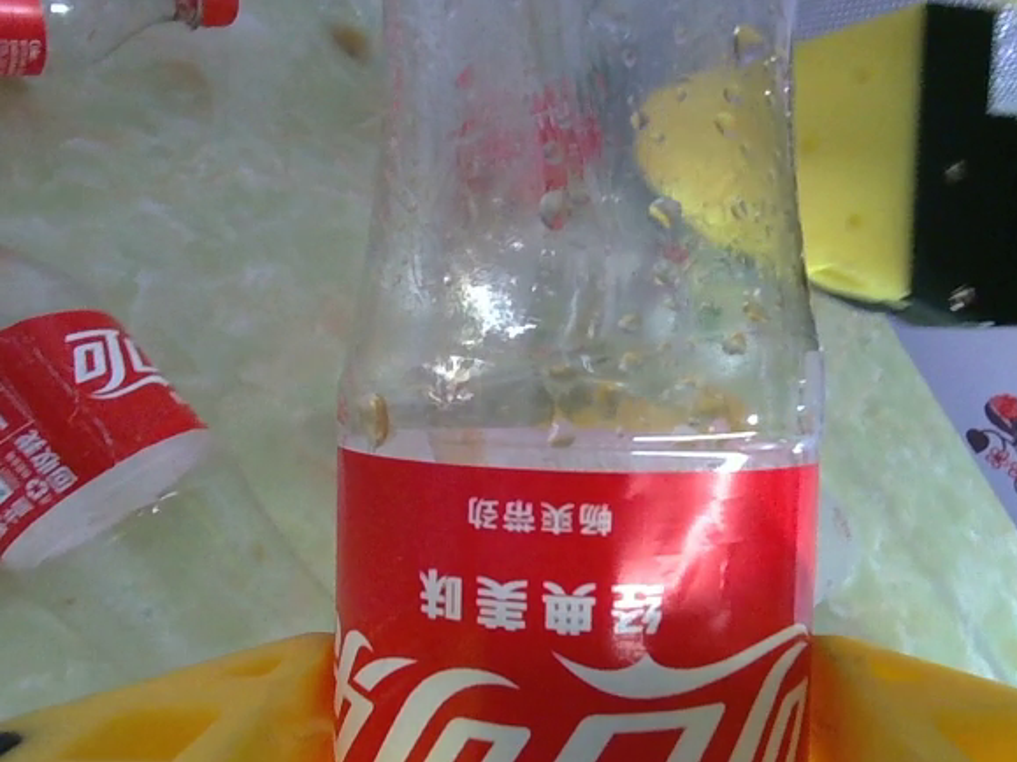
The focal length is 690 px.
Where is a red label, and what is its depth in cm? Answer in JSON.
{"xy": [571, 648], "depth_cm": 6.7}
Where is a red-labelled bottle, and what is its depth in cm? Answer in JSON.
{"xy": [83, 28], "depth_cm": 29.3}
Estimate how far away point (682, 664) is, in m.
0.069
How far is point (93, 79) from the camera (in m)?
0.286
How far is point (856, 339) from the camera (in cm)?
57.0
